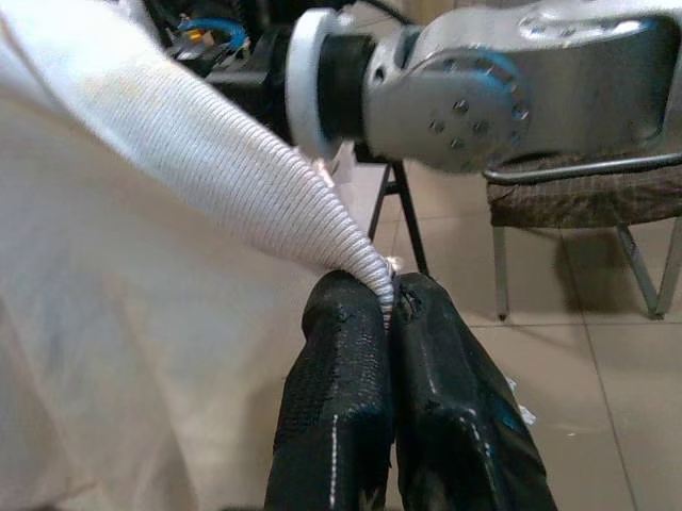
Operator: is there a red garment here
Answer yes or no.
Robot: no
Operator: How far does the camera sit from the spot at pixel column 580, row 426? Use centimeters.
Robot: 87.2 centimetres
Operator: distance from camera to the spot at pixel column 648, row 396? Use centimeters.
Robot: 87.6 centimetres
